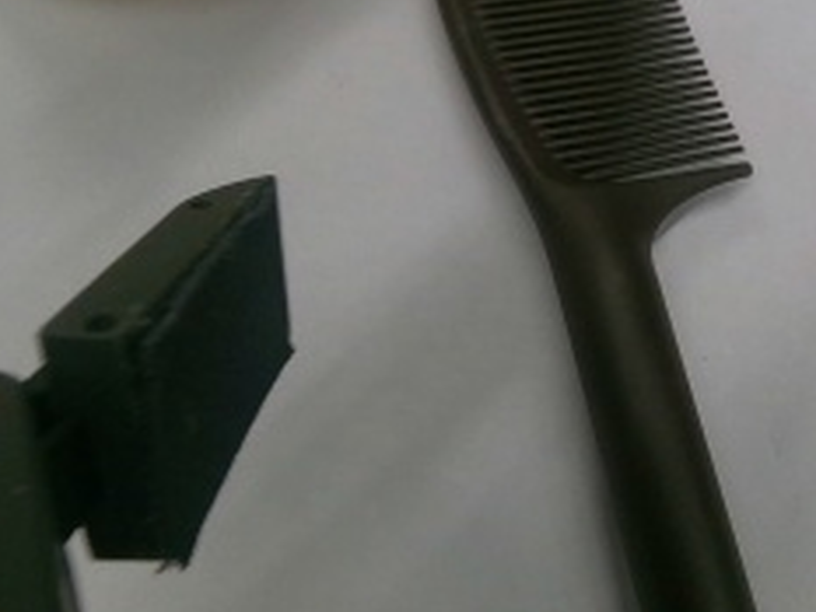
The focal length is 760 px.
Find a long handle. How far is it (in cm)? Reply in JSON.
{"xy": [653, 382], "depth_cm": 13.6}
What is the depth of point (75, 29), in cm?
15.9
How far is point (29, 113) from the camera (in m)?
0.154
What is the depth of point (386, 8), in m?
0.164
